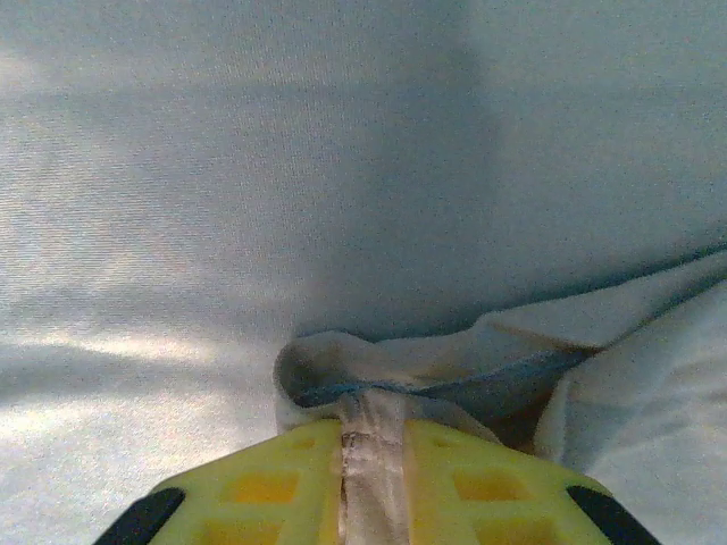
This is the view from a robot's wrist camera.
teleop check: sideways distance from claw to the inside-out t-shirt at pixel (654, 392)? No need to be exact. Reply in plain English.
6 centimetres right or so.

In the camera's picture, would you move the gripper up or down to point at the inside-out t-shirt at pixel (654, 392)? Reply in plain English.
Camera frame says up.

